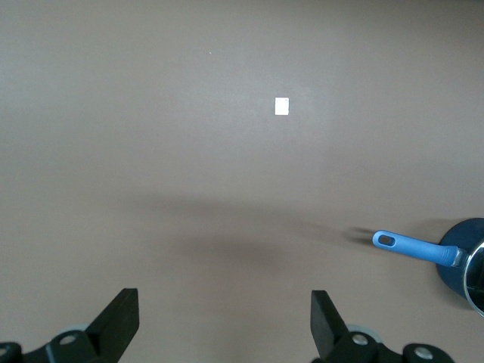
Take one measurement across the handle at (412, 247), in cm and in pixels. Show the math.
True size ~ 14.7 cm
Opposite edges: (373, 239), (455, 257)
Size in pixels = sqrt((455 - 373)**2 + (257 - 239)**2) = 84 px
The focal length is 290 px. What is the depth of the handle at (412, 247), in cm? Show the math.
Distance from the camera = focal length * true size / size in pixels = 290 * 14.7 / 84 = 50.8 cm
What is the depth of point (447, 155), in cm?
54.1
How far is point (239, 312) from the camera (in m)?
0.59
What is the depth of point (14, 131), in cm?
54.5
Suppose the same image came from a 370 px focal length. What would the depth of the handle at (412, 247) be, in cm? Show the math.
Distance from the camera = focal length * true size / size in pixels = 370 * 14.7 / 84 = 64.8 cm
